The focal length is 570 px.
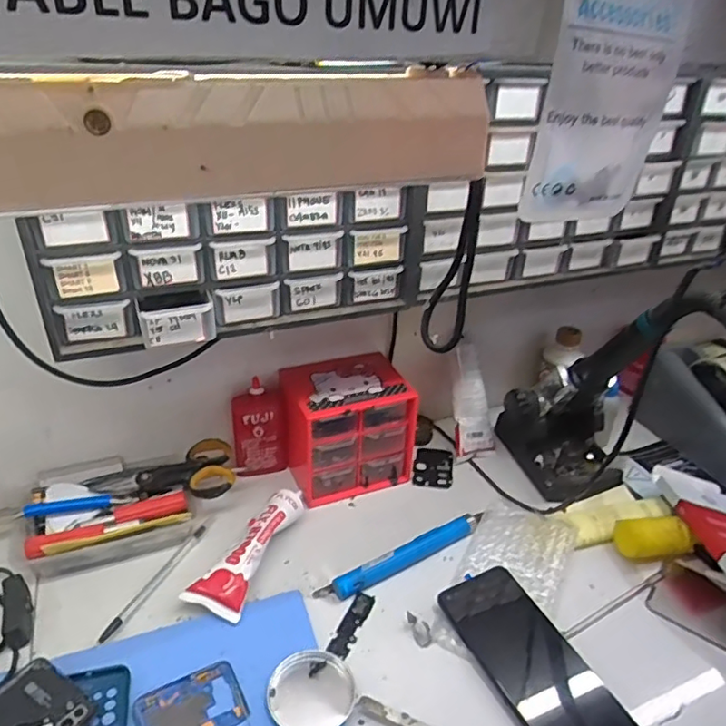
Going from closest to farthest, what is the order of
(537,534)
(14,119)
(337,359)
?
(14,119) < (537,534) < (337,359)

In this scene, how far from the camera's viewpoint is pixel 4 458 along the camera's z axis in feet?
1.789

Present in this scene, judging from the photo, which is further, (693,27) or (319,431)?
(319,431)

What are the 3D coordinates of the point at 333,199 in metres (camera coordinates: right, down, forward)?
(-0.023, -0.126, 0.438)

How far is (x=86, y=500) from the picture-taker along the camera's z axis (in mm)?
560

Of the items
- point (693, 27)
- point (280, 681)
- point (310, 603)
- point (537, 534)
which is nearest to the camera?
point (693, 27)

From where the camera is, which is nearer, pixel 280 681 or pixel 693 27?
pixel 693 27

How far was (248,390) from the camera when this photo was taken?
1.976 ft

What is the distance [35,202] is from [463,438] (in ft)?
1.812

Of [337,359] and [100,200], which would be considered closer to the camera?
[100,200]

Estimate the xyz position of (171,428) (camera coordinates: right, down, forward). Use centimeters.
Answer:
(-20.4, 7.0, 60.6)

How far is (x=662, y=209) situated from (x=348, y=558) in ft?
1.554

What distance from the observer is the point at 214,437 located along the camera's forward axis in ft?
2.027

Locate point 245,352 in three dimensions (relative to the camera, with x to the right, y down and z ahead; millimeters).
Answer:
(-123, -11, 593)

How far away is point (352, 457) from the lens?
23.91 inches

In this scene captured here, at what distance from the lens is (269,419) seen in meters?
0.619

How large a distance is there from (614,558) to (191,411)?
456mm

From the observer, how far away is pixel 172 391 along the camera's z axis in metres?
0.587

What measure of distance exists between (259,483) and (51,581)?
22.1 cm

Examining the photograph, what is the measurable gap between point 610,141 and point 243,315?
286 millimetres

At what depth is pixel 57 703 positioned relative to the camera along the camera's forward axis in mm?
406

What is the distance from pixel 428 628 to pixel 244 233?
36.0 cm

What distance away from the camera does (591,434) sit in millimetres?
666
